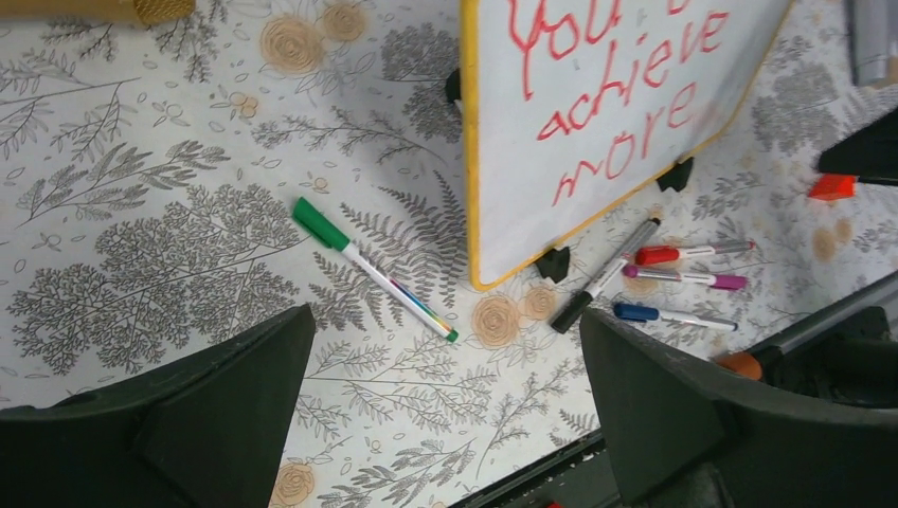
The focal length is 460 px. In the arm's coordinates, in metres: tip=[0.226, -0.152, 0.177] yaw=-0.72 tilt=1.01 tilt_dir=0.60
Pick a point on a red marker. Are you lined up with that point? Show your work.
Red marker: at (652, 254)
Where the gripper would land, going straight down: (356, 306)
Offset right in the image ≈ 0.251 m
Offset up in the image ≈ 0.043 m
Image right, in the arm's axes = (cos(yaw), sin(yaw)) = (cos(-0.72), sin(-0.72)) = (0.752, -0.659)
Image up, in the arm's axes = (-sin(yaw), cos(yaw)) = (0.659, 0.752)
Move = offset right · image right + offset up · image up = 0.251 · (0.752, -0.659) + 0.043 · (0.659, 0.752) = (0.217, -0.133) m
Goal = tip + move = (0.226, -0.152) + (0.217, -0.133) = (0.443, -0.285) m
Distance to move = √(0.217² + (-0.133)²) = 0.255 m
Lined up (within 0.02 m)? 0.255 ≥ 0.02, so no
